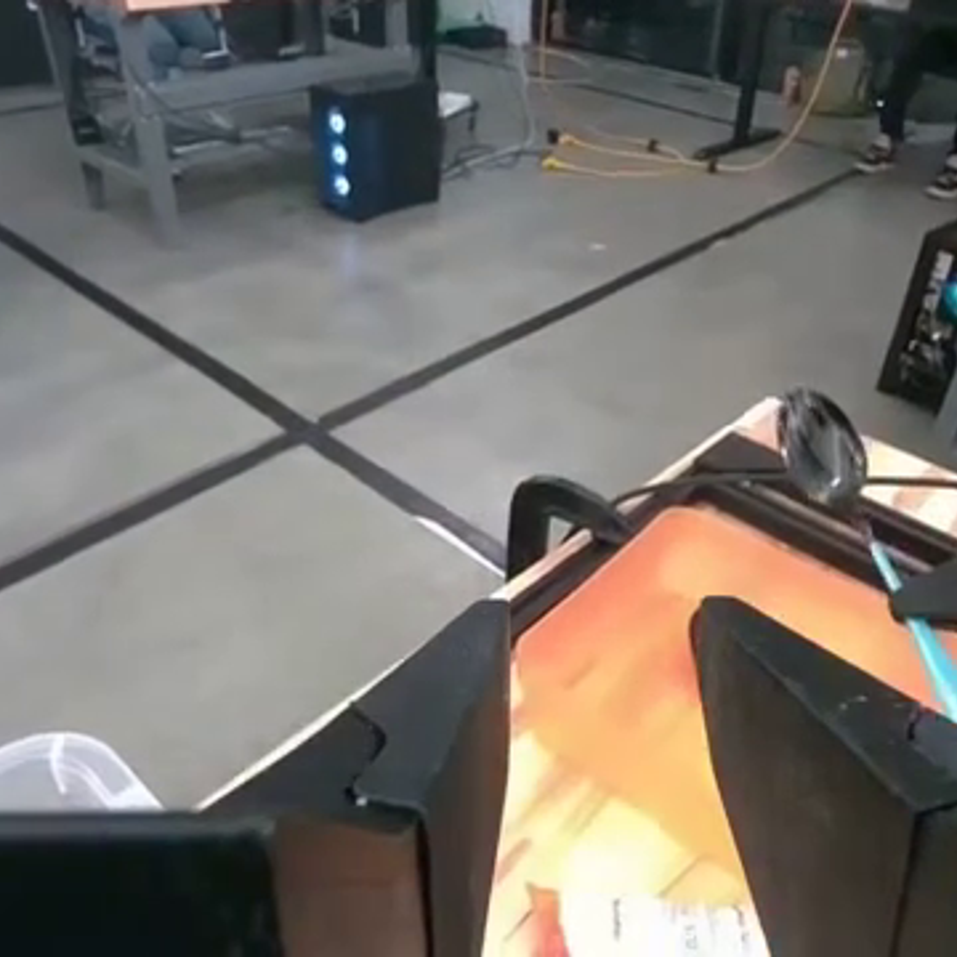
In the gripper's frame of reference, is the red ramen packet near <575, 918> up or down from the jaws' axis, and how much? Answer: 26.7 centimeters down
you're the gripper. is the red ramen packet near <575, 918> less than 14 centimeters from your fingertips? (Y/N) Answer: N
